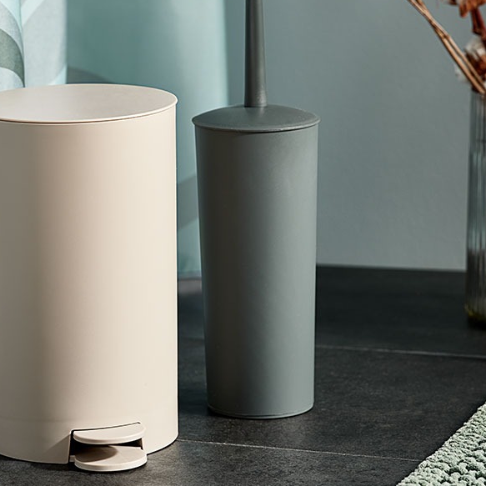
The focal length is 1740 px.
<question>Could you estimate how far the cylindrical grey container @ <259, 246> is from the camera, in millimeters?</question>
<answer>1483</answer>
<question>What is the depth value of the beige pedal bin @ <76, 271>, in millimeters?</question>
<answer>1395</answer>
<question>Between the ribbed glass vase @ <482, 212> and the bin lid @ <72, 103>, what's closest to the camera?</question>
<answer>bin lid</answer>
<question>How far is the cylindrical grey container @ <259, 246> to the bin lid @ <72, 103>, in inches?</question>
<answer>7.9</answer>
